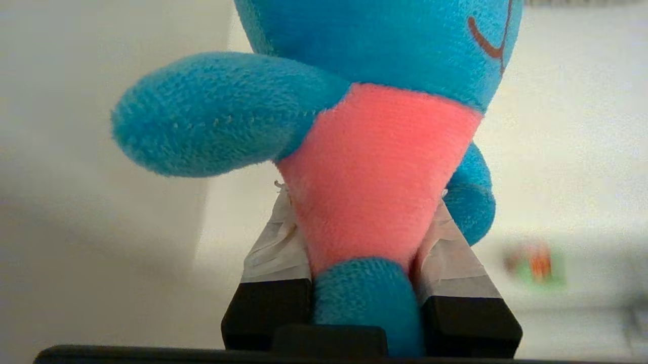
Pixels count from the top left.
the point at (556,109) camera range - 13.0 inches
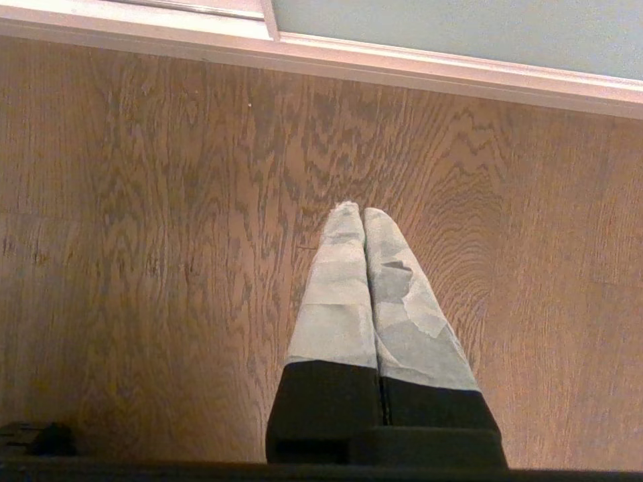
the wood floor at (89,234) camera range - 21.3 inches
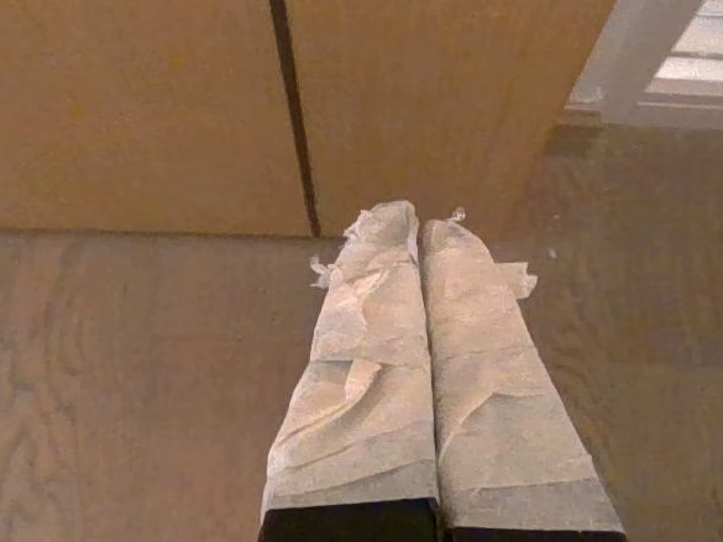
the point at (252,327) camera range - 26.7 inches
